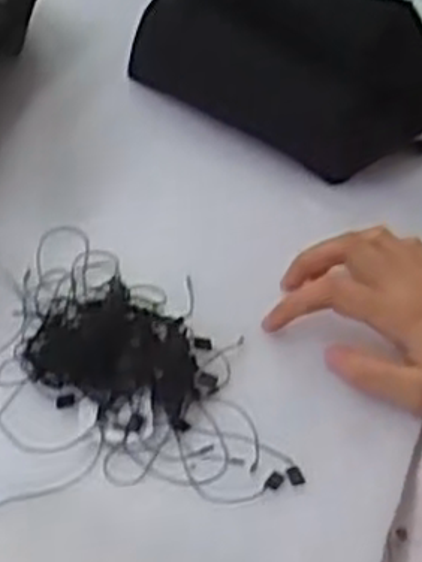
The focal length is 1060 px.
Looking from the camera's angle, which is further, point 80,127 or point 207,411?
point 80,127

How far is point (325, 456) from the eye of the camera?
1.748 feet

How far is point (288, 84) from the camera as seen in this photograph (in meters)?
0.649

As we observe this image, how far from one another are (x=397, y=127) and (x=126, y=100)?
17.1 cm

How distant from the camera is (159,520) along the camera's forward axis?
50.2 centimetres

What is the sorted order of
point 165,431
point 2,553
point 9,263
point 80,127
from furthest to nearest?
point 80,127 → point 9,263 → point 165,431 → point 2,553

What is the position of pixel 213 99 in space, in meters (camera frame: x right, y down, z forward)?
(0.001, -0.112, 0.673)

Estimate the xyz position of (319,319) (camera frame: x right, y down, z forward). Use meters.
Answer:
(0.059, 0.021, 0.576)

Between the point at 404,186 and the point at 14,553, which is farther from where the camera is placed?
the point at 404,186

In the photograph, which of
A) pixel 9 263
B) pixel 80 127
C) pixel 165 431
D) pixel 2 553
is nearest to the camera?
pixel 2 553

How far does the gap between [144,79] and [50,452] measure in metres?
0.289

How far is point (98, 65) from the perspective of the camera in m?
0.708

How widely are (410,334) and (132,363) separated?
0.146 m

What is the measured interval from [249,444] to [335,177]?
0.697ft

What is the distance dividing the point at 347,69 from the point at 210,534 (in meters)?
0.295

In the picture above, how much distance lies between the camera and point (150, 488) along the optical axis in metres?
0.514

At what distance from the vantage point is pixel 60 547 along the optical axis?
0.486 meters

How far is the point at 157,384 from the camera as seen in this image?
55.0cm

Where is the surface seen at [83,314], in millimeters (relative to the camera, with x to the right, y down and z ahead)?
(-69, 18, 568)

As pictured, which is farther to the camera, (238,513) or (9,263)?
(9,263)

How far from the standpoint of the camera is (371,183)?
67.8 cm

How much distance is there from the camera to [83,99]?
0.673 meters

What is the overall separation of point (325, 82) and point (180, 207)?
11.3 cm
